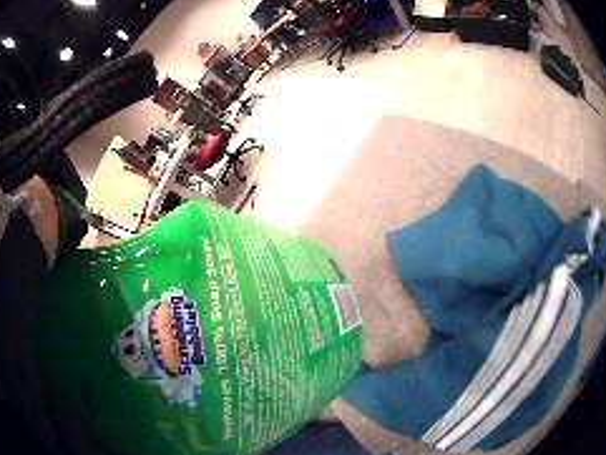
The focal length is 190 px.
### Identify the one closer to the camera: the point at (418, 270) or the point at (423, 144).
The point at (418, 270).

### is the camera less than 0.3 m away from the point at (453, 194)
Yep

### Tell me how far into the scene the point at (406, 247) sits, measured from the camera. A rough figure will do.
Close to 0.22 m.

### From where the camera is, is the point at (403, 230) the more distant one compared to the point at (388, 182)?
Nope

